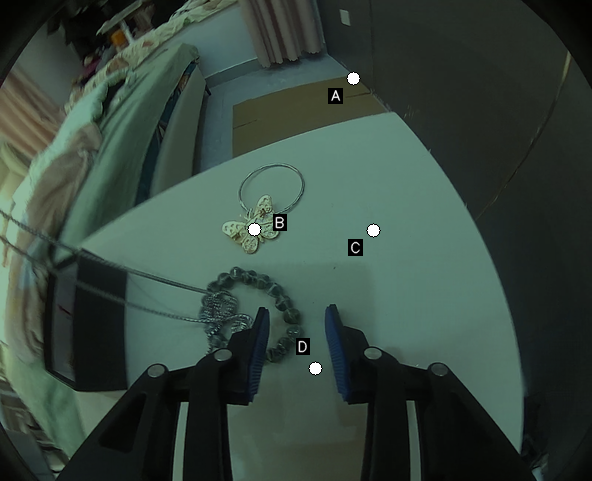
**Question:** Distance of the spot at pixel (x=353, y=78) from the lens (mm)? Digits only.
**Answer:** 927

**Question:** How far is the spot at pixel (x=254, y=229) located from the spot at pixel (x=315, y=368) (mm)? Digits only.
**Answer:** 99

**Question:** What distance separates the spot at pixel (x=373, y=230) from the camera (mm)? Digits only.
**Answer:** 140

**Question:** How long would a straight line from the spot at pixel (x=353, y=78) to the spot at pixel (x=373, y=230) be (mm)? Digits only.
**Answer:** 1242

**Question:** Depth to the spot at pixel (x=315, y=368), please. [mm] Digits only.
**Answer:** 119

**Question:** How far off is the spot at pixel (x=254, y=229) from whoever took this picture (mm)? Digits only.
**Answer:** 157

